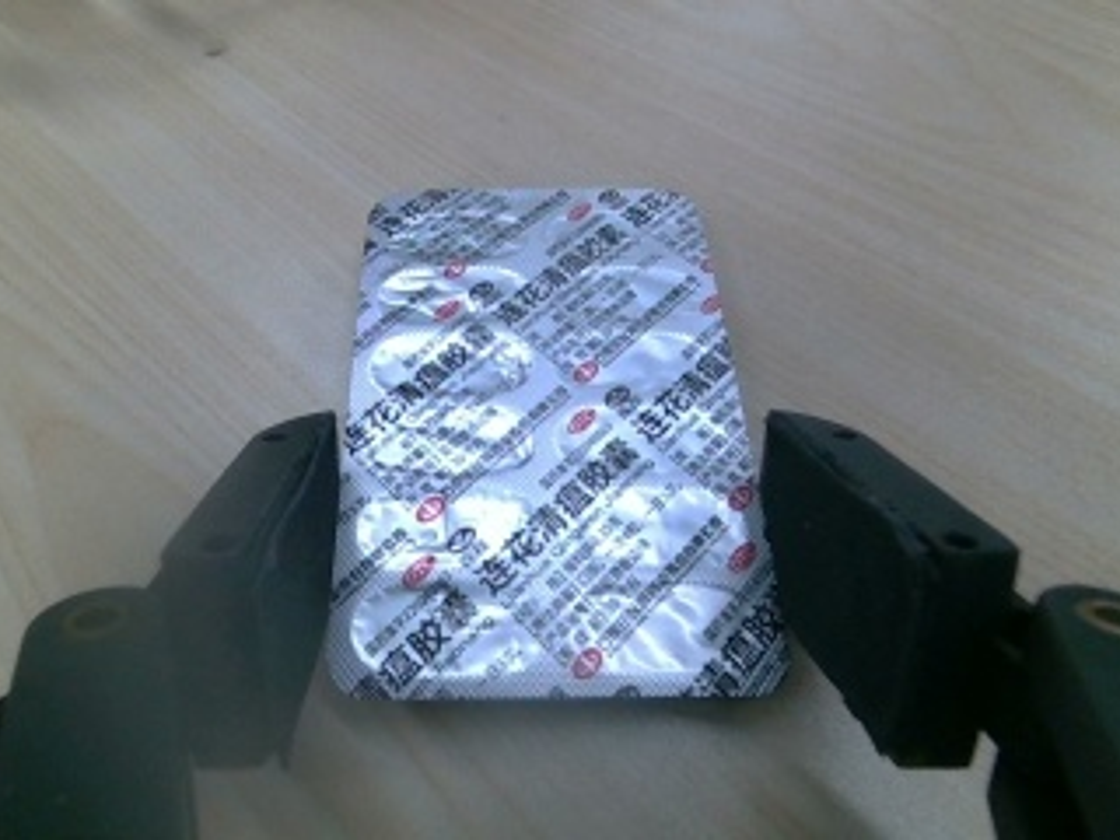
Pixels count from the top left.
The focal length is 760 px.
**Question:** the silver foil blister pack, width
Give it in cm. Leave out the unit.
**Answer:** 5.1

